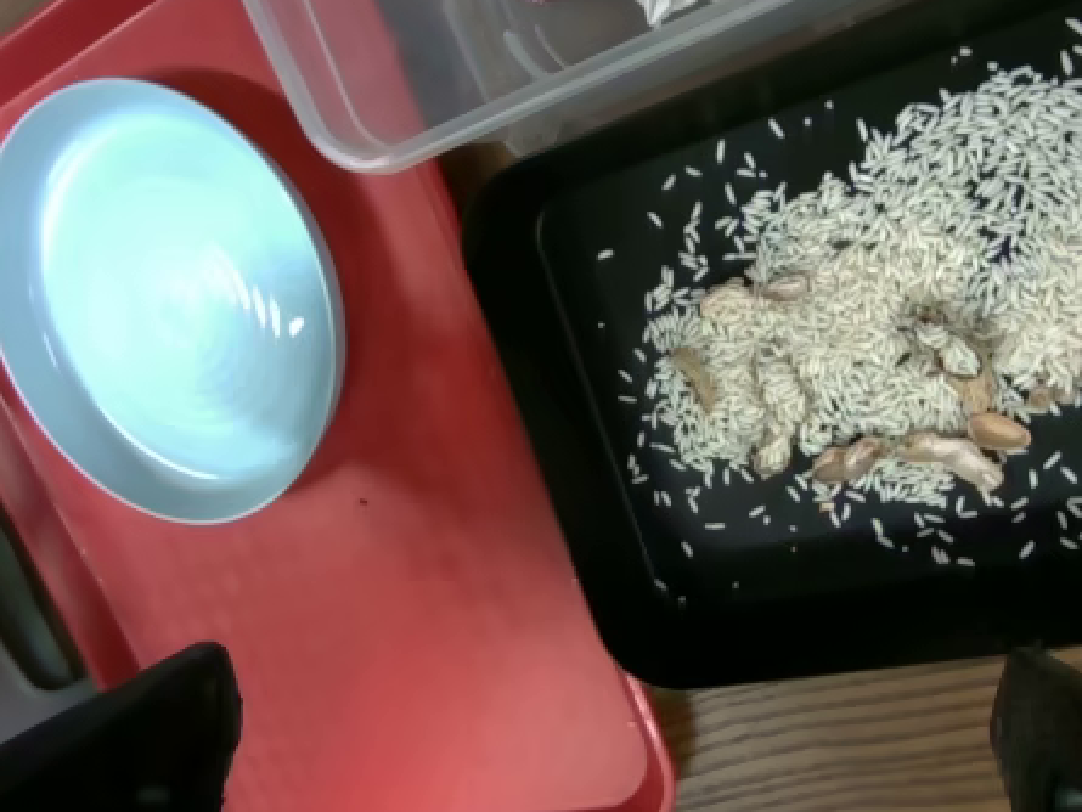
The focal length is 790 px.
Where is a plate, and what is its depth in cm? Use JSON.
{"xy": [161, 290], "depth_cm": 34.0}
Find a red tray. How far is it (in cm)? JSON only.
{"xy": [446, 713], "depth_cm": 36.1}
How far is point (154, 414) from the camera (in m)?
0.361
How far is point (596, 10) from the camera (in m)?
0.256
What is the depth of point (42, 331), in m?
0.365
